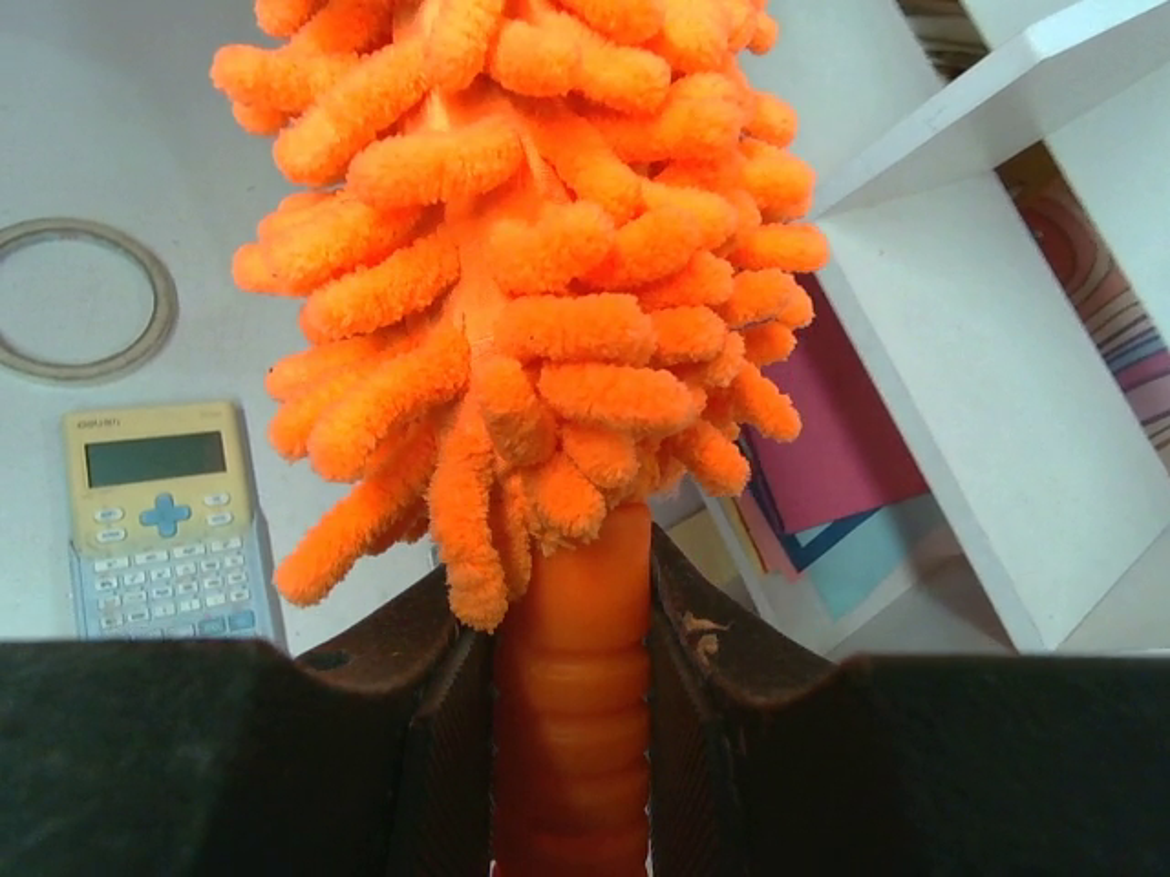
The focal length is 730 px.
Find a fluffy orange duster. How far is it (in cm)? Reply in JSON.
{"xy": [542, 242], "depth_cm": 8.3}
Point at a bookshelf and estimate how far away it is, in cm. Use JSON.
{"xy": [1046, 475], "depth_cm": 29.1}
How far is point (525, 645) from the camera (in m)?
0.100
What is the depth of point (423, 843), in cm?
7.0
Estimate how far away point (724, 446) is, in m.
0.107
